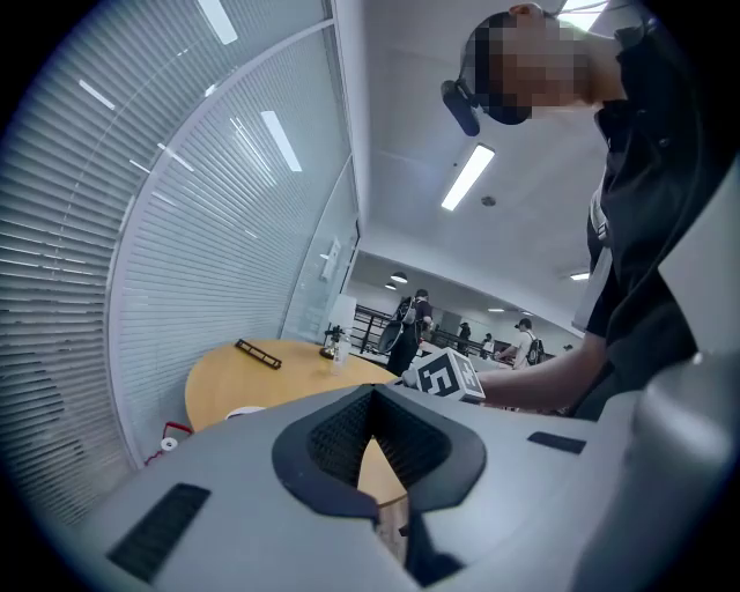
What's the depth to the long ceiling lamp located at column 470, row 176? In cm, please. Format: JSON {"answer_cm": 163.4}
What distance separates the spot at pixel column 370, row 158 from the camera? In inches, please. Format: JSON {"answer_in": 79.3}
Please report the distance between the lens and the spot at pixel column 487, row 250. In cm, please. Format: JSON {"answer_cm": 360.5}
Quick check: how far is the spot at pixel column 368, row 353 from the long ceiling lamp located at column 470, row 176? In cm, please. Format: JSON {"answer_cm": 358.8}
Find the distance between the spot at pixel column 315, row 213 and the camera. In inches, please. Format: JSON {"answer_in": 48.5}
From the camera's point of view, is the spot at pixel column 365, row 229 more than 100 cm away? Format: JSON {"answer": true}
